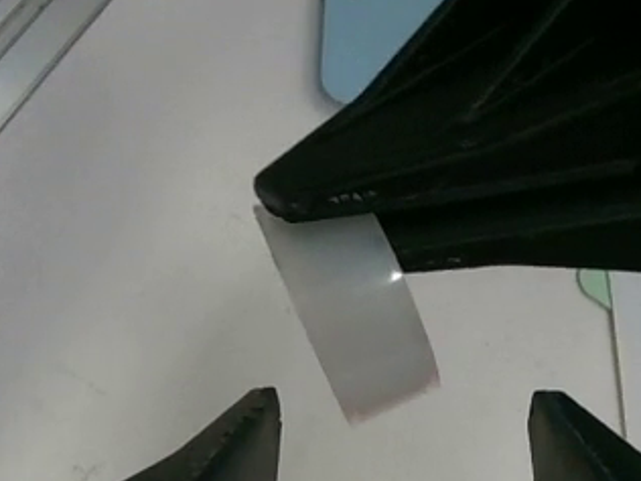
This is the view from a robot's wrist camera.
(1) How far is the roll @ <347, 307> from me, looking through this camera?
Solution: 141 mm
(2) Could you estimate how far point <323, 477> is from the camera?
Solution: 424 mm
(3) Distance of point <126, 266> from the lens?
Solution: 397 mm
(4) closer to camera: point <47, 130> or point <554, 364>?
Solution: point <47, 130>
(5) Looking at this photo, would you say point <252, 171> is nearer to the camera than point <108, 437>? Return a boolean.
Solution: false
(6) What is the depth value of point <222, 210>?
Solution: 426 mm
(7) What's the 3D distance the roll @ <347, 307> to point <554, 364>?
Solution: 413 mm
